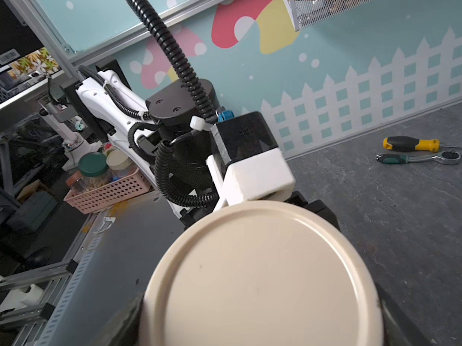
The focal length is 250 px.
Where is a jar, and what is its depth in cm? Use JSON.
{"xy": [92, 163], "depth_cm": 77.0}
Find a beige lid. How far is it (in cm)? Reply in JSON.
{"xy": [262, 312], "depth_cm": 9.0}
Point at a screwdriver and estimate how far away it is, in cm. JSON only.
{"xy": [395, 143], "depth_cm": 58.5}
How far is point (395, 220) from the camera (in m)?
0.481
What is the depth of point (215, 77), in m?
0.666
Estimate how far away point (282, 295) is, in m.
0.093
